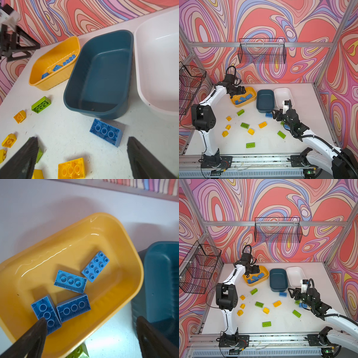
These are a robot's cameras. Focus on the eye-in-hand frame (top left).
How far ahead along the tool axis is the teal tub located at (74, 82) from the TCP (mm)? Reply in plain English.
Roughly 234 millimeters ahead of the tips.
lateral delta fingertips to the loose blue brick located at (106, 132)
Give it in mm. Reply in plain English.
Roughly 56 millimeters right for the loose blue brick located at (106, 132).
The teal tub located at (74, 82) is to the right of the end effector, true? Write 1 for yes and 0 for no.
0
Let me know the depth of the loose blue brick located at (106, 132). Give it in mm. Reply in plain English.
It's 242 millimeters away.
